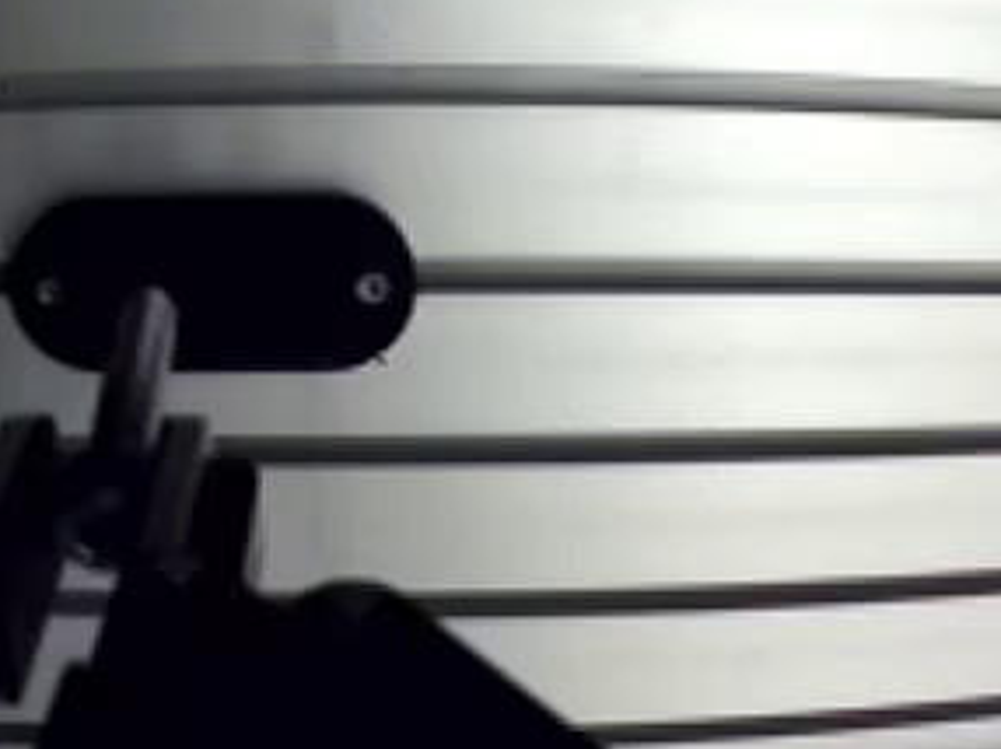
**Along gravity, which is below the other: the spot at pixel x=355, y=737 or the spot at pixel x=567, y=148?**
The spot at pixel x=567, y=148.

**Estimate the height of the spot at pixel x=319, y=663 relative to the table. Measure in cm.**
Approximately 22.3 centimetres.

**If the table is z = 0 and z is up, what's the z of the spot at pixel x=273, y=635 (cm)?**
Approximately 21.8 centimetres.

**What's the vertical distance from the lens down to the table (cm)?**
Approximately 33.0 centimetres.

